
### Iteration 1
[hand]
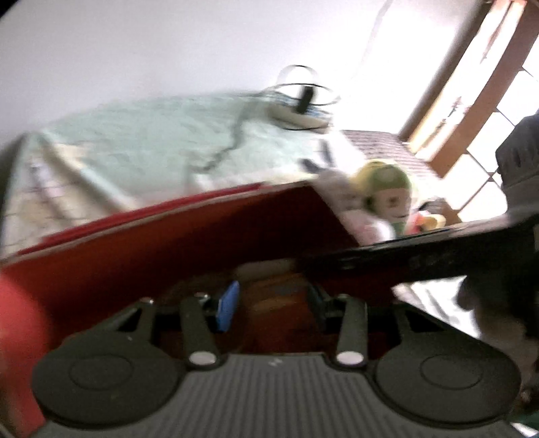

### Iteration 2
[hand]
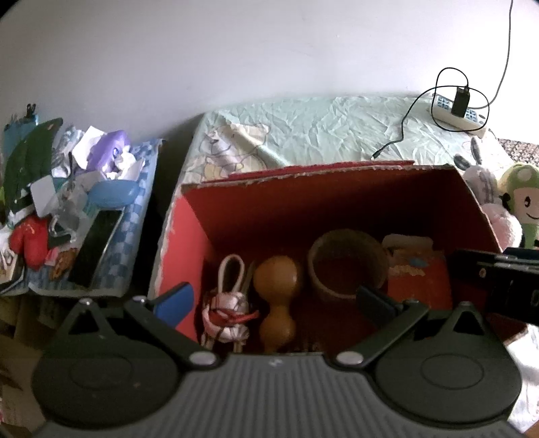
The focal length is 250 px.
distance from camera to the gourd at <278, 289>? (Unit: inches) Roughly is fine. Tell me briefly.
Maybe 10 inches.
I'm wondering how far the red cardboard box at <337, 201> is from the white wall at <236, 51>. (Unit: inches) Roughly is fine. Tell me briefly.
They're about 19 inches apart.
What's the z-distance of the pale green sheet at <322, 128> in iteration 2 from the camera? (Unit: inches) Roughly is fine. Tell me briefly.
20 inches or so.
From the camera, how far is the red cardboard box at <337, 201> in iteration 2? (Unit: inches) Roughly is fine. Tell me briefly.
Roughly 10 inches from the viewpoint.
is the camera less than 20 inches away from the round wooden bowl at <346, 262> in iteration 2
Yes.
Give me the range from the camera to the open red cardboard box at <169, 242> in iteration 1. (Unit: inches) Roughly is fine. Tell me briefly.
Close to 7 inches.
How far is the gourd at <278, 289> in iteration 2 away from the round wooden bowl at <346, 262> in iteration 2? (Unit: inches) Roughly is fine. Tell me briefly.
They're about 4 inches apart.
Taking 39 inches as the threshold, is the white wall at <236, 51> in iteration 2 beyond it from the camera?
No.
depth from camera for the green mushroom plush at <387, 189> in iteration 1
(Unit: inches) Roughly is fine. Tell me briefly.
Estimated at 12 inches.
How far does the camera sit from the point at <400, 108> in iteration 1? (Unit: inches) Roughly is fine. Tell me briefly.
44 inches from the camera.
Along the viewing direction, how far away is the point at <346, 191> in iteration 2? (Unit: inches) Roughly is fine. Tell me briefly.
Around 10 inches.
